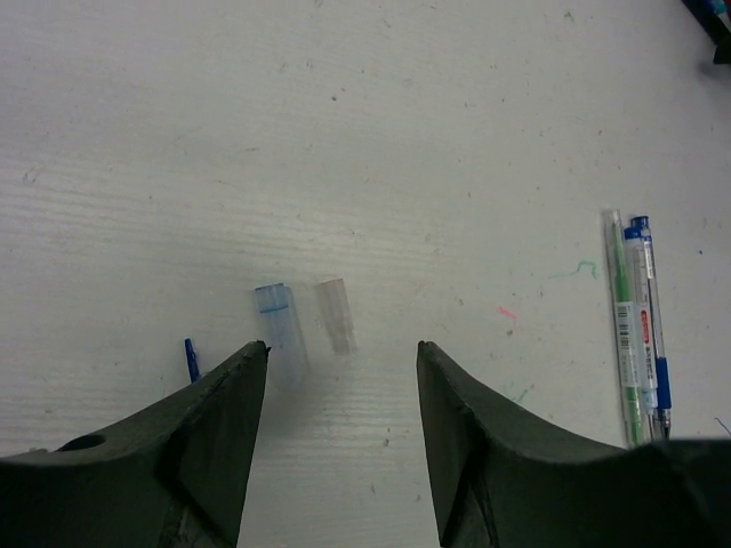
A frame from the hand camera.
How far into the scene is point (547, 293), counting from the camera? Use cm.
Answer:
23.9 centimetres
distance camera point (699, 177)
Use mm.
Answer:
288 millimetres
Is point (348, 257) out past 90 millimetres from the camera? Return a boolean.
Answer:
true
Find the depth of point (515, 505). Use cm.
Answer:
5.8 centimetres
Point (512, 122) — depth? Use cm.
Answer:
23.7 centimetres
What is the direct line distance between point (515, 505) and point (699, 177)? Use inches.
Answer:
12.4 inches
